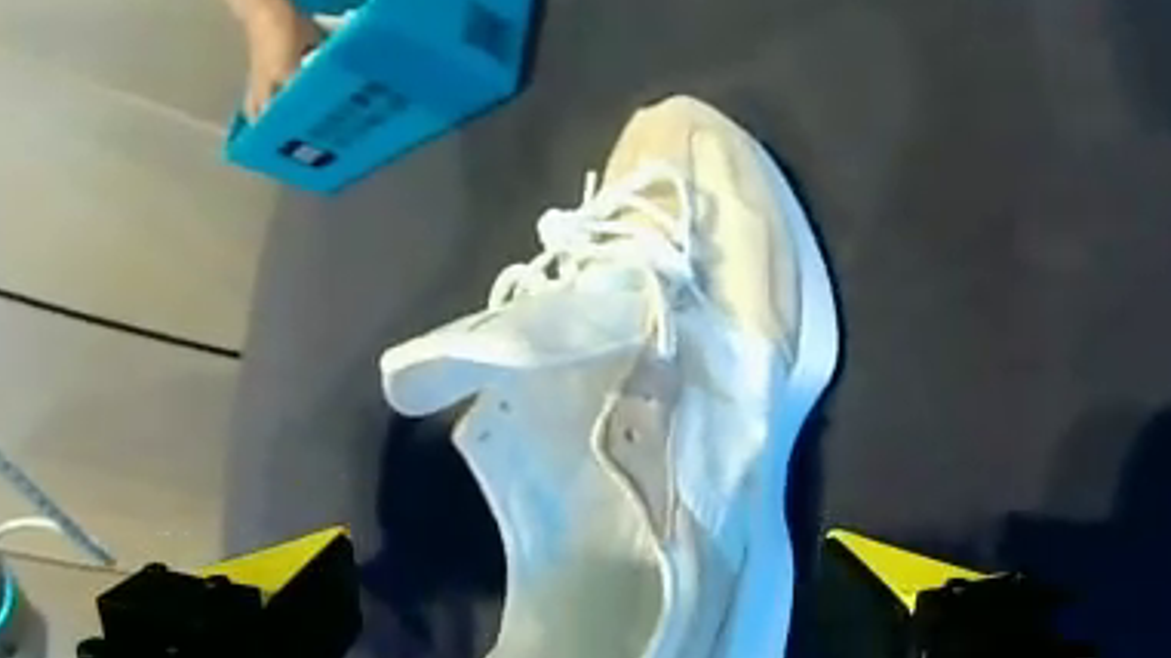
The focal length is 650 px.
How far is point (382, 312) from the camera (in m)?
0.56
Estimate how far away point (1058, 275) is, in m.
0.20
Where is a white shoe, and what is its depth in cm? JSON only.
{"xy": [646, 367], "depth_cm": 21.0}
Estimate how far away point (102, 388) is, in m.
1.28
